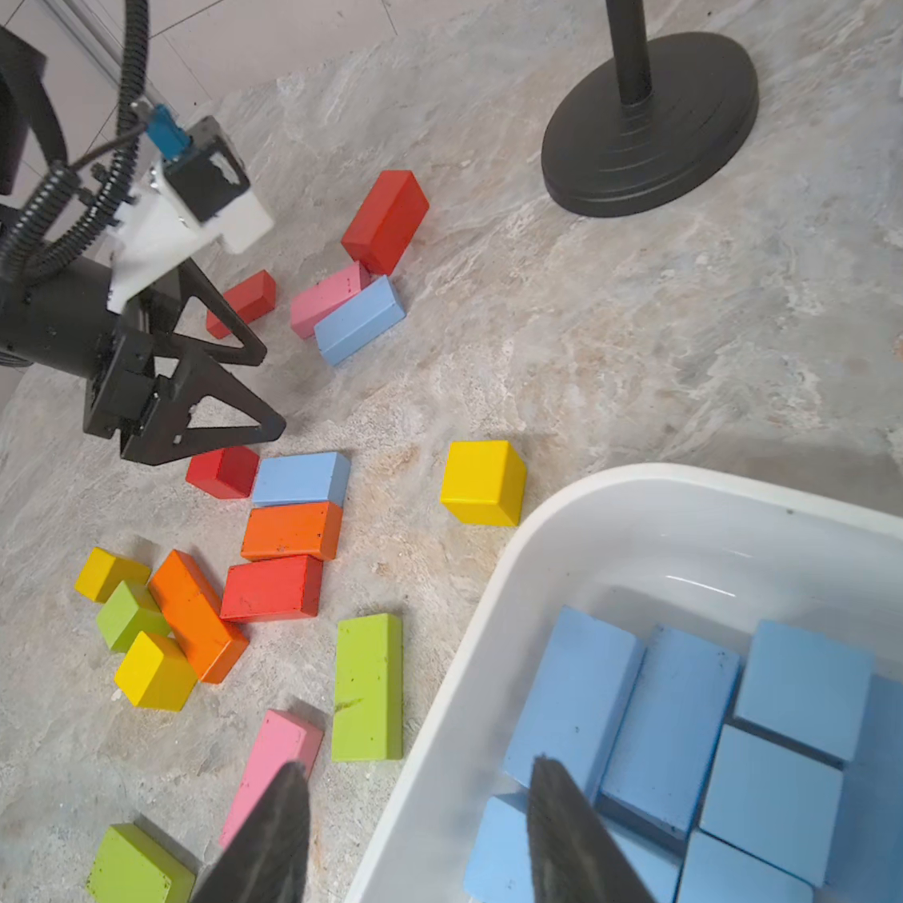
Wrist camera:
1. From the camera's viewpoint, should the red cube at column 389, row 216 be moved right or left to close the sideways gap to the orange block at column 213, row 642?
left
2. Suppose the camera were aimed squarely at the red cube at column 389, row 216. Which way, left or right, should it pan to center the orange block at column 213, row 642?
left
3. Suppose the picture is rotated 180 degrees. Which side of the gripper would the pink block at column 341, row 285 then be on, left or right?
right
